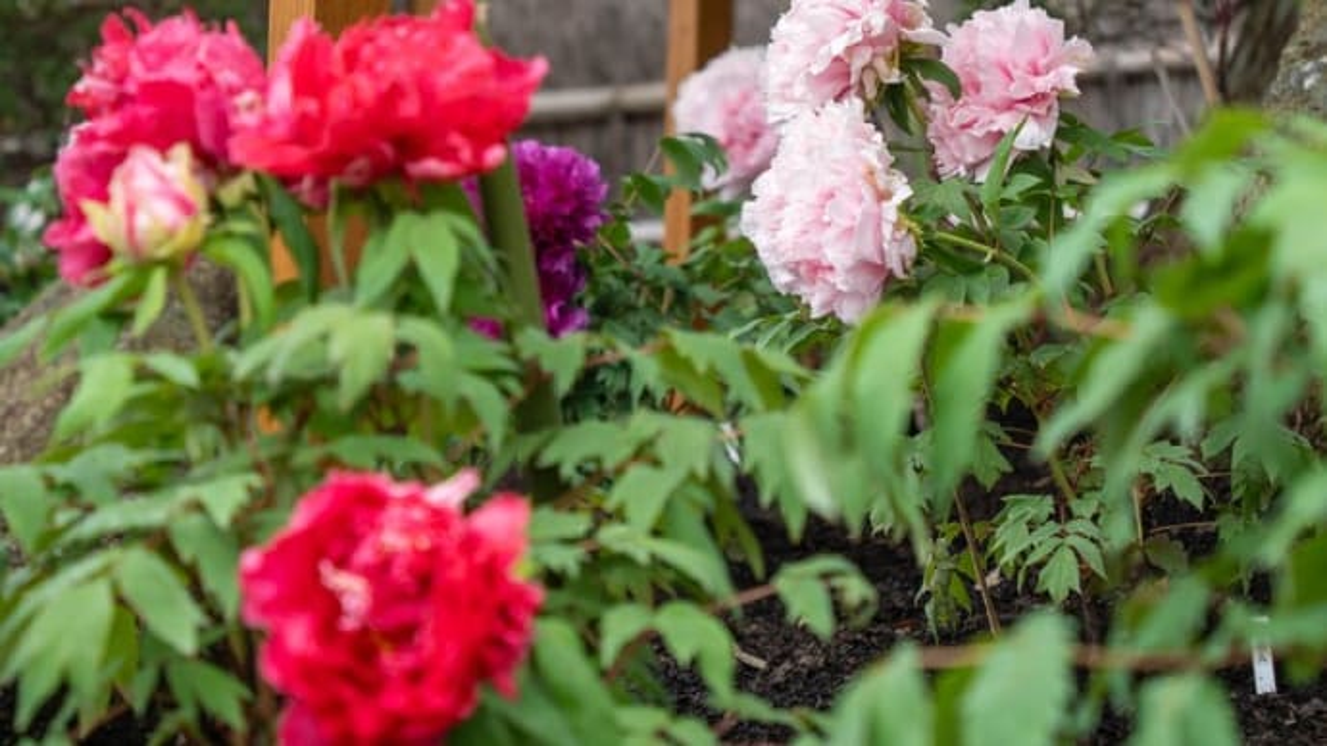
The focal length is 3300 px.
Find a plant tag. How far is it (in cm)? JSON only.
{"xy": [1264, 668], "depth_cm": 265.1}
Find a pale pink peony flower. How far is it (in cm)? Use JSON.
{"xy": [831, 212], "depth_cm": 241.3}
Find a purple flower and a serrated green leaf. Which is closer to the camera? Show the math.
Purple flower: at (558, 225), depth ≈ 308.8 cm
Serrated green leaf: at (964, 391), depth ≈ 175.3 cm
Depths: 175.3 < 308.8
Closer to the camera: serrated green leaf
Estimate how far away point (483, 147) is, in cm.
195.2
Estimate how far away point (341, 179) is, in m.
1.95
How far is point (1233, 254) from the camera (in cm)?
170.3
